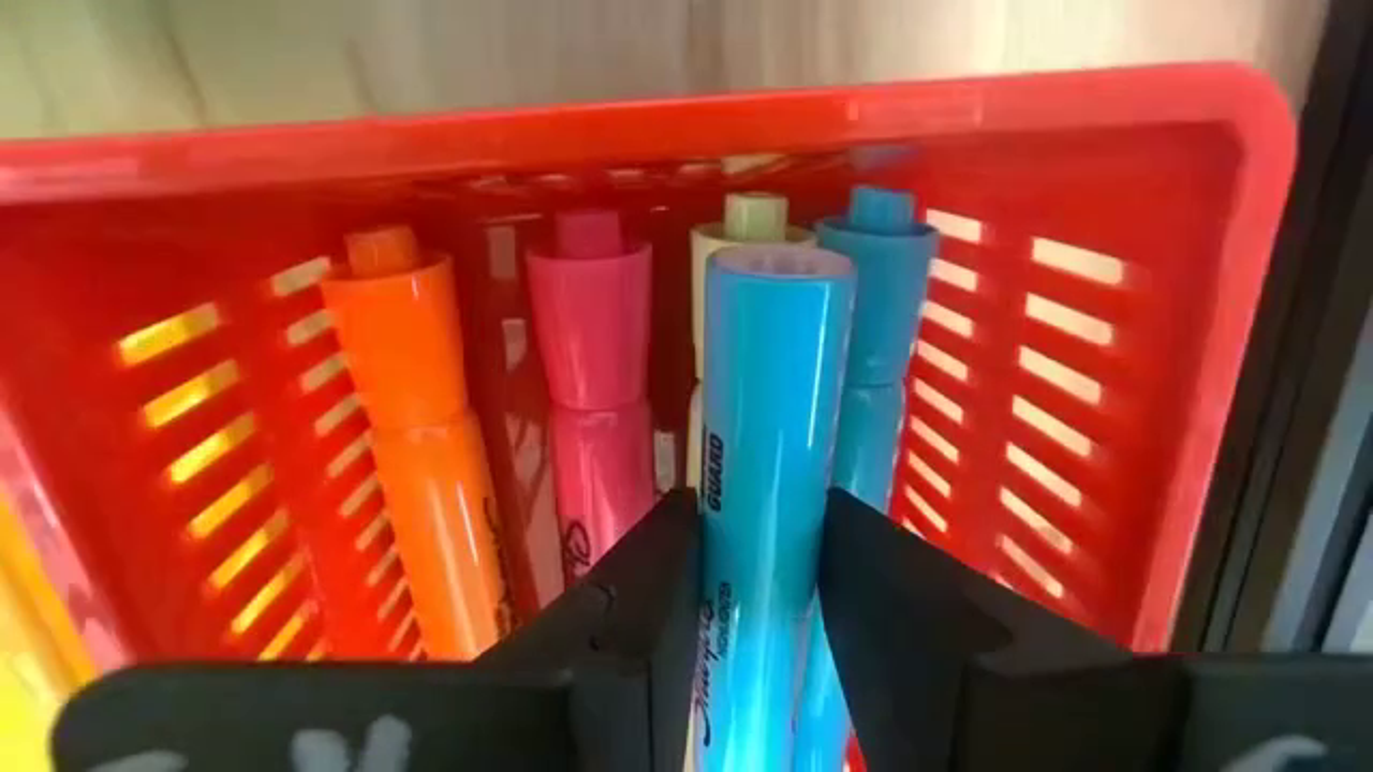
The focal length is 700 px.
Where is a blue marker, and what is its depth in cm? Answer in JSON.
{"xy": [779, 288], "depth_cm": 6.9}
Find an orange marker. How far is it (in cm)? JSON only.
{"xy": [393, 301], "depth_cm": 9.4}
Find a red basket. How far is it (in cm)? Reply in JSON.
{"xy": [207, 554], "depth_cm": 8.1}
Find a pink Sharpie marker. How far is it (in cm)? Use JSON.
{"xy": [588, 279], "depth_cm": 9.2}
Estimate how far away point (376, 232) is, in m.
0.09
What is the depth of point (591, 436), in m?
0.10
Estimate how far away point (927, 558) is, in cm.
7.7
